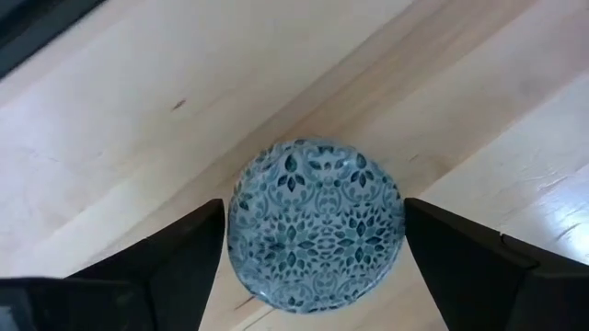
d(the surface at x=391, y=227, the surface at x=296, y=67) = 7.0 cm.
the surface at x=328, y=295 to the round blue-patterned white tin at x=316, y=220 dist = 2.7 cm.
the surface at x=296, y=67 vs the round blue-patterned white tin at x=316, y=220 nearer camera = The round blue-patterned white tin at x=316, y=220.
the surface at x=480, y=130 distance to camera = 14.1 cm.
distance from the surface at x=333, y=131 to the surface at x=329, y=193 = 4.5 cm.
